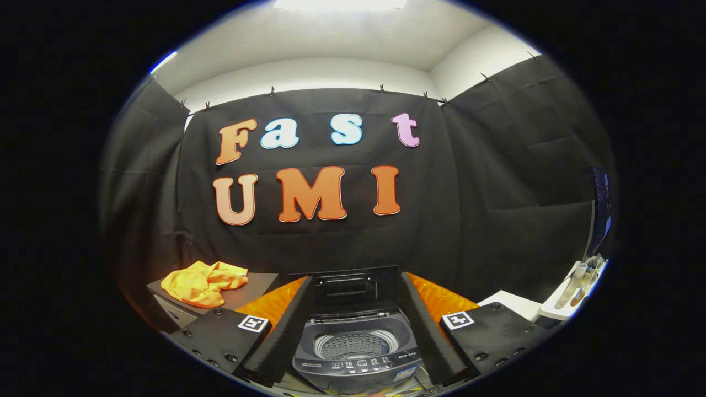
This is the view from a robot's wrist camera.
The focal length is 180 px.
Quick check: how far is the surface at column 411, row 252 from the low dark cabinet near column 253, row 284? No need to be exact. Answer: 89 cm
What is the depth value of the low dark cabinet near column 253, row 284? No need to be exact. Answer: 44 cm
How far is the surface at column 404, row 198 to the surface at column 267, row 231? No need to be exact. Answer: 81 cm
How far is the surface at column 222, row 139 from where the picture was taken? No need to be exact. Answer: 84 cm
